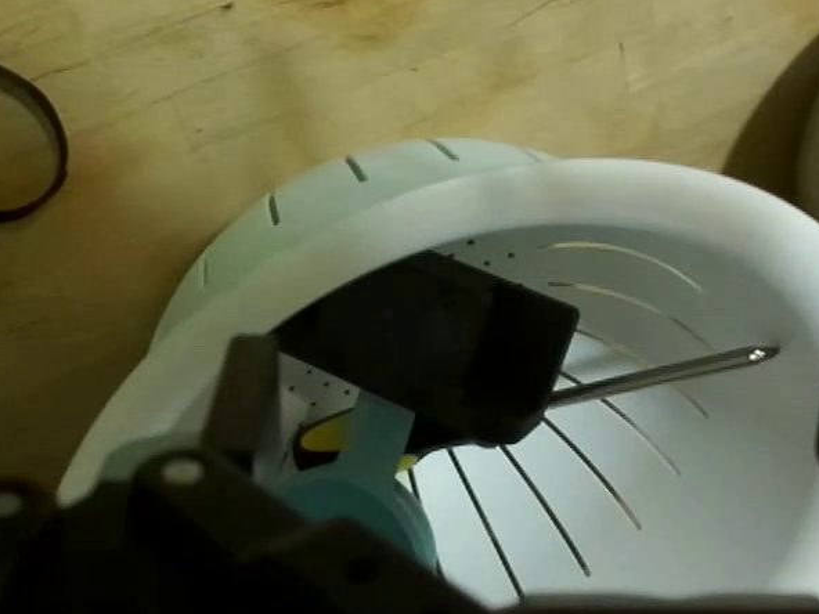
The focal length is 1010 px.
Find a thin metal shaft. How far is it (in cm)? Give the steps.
Position in the image: (732, 358)
Edges: (548, 400), (778, 349)
Span in the image = √((778 − 548)² + (400 − 349)²) = 236 px
Real span ≈ 8.0 cm
Depth = focal length × real span ÷ span in the image = 1010 × 8.0 ÷ 236 = 34.2 cm
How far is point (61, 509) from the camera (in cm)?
11.3
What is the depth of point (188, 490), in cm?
11.1
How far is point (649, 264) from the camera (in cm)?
38.4
